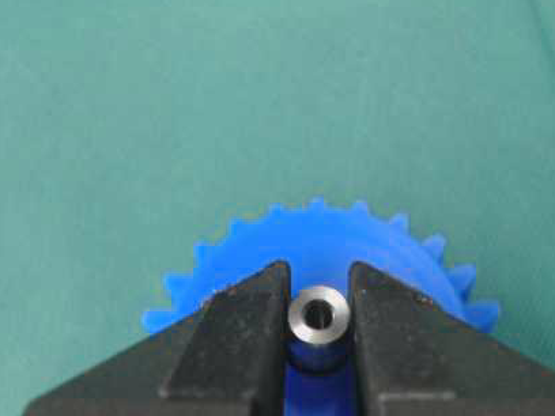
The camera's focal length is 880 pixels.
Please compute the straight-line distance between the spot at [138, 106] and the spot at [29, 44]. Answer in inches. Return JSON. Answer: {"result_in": 1.6}
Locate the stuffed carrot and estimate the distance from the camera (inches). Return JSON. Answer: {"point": null, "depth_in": null}
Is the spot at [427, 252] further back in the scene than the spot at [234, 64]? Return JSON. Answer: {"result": false}
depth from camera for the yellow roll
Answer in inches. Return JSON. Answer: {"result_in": null}
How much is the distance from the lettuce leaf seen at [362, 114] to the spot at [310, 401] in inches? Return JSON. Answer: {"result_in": null}
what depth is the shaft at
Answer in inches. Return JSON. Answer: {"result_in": 6.2}
